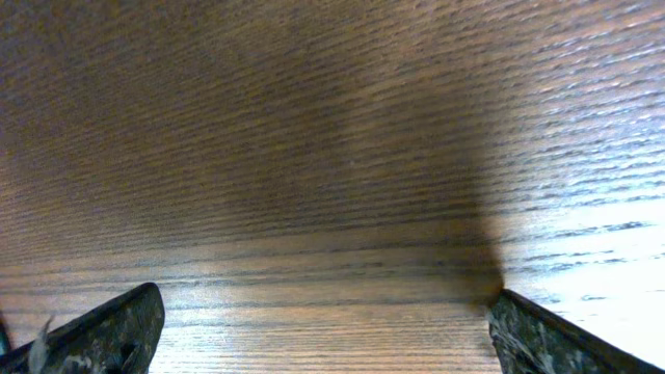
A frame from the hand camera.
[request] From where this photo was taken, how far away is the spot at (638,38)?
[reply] 0.070 m.
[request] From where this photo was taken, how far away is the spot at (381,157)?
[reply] 0.093 m.
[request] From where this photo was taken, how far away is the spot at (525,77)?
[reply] 0.078 m.
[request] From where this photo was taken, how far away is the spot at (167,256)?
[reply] 0.130 m.
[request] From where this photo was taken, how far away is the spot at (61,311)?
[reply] 0.163 m.
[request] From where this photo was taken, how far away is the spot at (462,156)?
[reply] 0.087 m.
